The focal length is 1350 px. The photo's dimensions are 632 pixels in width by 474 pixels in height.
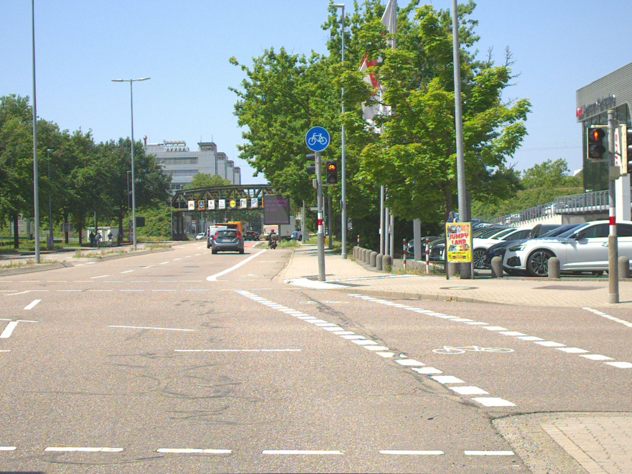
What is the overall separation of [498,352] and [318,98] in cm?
5171

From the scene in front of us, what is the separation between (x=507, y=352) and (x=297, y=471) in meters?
6.98

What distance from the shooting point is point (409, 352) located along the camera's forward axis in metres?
14.7

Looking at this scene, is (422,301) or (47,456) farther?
(422,301)

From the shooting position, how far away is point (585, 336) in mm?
16470

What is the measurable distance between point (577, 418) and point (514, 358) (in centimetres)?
399

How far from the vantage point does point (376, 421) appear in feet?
32.4

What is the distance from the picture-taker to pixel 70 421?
9837 mm

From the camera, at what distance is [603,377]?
41.0ft

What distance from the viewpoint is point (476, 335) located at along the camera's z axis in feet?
54.7

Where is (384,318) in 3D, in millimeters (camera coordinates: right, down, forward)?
(999, 1176, 19629)

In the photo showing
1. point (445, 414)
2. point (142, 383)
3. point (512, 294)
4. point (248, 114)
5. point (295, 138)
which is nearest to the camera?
point (445, 414)

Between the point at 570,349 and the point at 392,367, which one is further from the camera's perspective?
the point at 570,349

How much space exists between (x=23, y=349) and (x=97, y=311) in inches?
261

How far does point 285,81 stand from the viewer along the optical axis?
65216 mm

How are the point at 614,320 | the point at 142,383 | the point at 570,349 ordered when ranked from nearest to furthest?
1. the point at 142,383
2. the point at 570,349
3. the point at 614,320

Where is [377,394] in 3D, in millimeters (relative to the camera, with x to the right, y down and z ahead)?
(515, 1323, 11422)

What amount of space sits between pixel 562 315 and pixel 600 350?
547 cm

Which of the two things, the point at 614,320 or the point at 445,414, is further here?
the point at 614,320

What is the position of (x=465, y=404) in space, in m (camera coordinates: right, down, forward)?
(1.18, 1.32, 10.71)

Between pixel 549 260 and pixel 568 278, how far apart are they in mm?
3897

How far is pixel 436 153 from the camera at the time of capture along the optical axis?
32.7 m

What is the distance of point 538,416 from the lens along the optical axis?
10074mm
